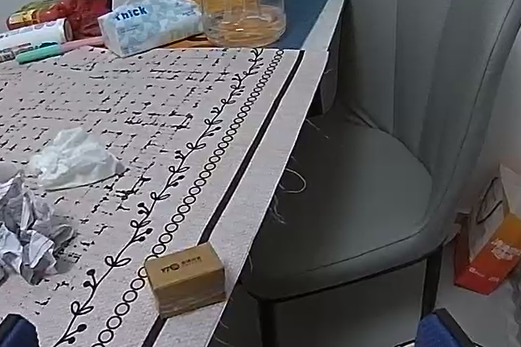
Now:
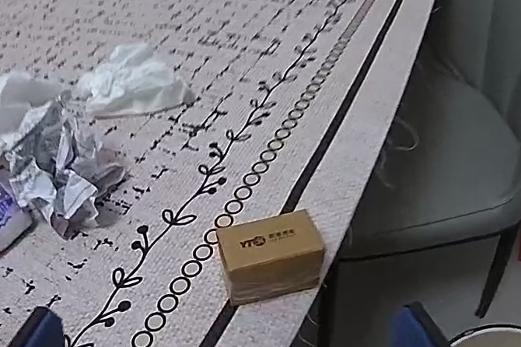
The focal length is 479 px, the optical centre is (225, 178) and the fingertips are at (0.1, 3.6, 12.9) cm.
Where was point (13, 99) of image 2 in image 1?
out of view
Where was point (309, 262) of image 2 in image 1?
[214, 280]
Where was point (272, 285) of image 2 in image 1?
[188, 299]
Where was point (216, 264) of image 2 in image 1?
[147, 290]
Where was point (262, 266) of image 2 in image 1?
[178, 285]
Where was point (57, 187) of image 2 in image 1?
[23, 244]
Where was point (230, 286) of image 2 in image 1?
[158, 304]
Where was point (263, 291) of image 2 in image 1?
[183, 304]
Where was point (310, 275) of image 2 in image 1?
[217, 290]
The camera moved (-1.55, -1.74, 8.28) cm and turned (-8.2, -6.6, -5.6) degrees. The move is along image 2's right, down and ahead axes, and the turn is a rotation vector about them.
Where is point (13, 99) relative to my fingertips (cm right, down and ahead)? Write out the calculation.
In image 1: out of view, so can't triangulate
Estimated depth ≈ 32.3 cm
Right of the camera ≈ -15.5 cm
Down from the camera ≈ -5.8 cm
From the fingertips = (right, down, depth) - fingertips = (-15.5, -5.8, 32.3) - (0.1, 3.6, 12.9) = (-15.6, -9.4, 19.4) cm
Between the fingers? no
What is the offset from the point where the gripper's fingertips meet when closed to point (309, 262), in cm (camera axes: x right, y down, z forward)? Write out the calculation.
In image 1: (214, 280)
Lens distortion: small
Without the rotation = (214, 280) rotated by (8.2, 6.6, 5.6) degrees = (263, 211)
Shift in y = 211 - 262 = -51 px
Pixels from centre = 211 - 178 = 33 px
Depth = (focal length * move down - pixels from centre * move ahead) / shift = (479 * (-1.74) - 33 * 8.28) / (-51) = (-833.46 - 273.24) / (-51) = -1106.7 / (-51) = 21.7 cm
Right of the camera = (x - centre x) * depth / focal length = (309 - 225) * 21.7 / 479 = 3.8 cm
Down from the camera = (y - centre y) * depth / focal length = (262 - 178) * 21.7 / 479 = 3.8 cm
From the fingertips = (right, down, depth) - fingertips = (3.8, 3.8, 21.7) - (0.1, 3.6, 12.9) = (3.7, 0.2, 8.8) cm
Between the fingers? no
